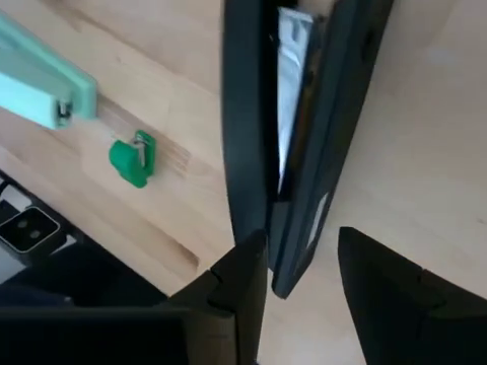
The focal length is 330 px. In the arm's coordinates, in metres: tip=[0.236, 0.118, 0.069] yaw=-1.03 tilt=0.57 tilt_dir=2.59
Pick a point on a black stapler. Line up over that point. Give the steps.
Black stapler: at (293, 132)
Spot straight below the gripper: (358, 155)
Offset right in the picture ≈ -0.019 m
Offset up in the picture ≈ 0.021 m
Picture right, in the arm's axes = (cos(yaw), sin(yaw)) = (cos(-1.03), sin(-1.03)) = (0.515, -0.857)
Picture up, in the arm's axes = (-sin(yaw), cos(yaw)) = (0.857, 0.515)
Move = offset right × picture right + offset up × picture up = -0.019 × (0.515, -0.857) + 0.021 × (0.857, 0.515) = (0.008, 0.027) m
New position = tip + move = (0.236, 0.118) + (0.008, 0.027) = (0.244, 0.145) m
Length of the move = √(0.008² + 0.027²) = 0.028 m
Lined up already (within 0.02 m)? 0.028 ≥ 0.02, so no
